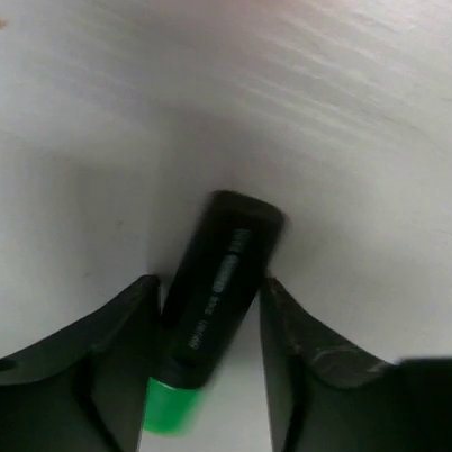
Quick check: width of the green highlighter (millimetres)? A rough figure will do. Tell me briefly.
Width-wise, the green highlighter comes in at 24mm.
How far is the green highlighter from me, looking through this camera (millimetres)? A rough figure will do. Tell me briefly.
The camera sees the green highlighter at a depth of 133mm.
